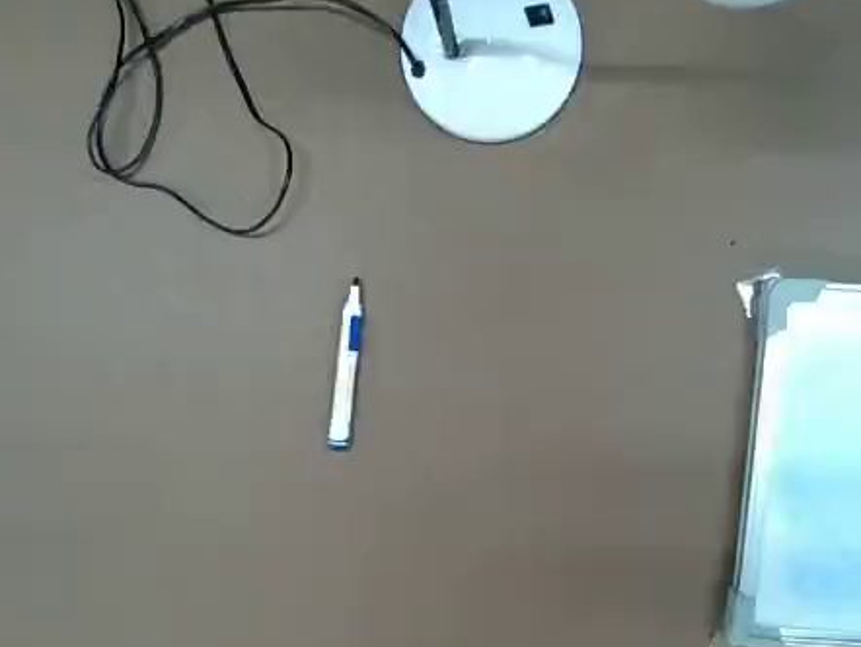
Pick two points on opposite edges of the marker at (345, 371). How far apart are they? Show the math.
True size ≈ 13.7 cm
Edge pixels: (338, 449), (355, 277)
Size in the image = √((355 - 338)² + (449 - 277)²) = 173 px
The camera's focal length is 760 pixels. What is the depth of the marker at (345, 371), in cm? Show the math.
Distance from the camera = focal length · true size / size in the image = 760 · 13.7 / 173 = 60.2 cm
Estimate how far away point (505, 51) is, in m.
0.57
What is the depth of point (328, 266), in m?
0.60
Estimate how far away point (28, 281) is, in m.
0.60
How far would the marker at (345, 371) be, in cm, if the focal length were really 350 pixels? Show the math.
Distance from the camera = focal length · true size / size in the image = 350 · 13.7 / 173 = 27.7 cm
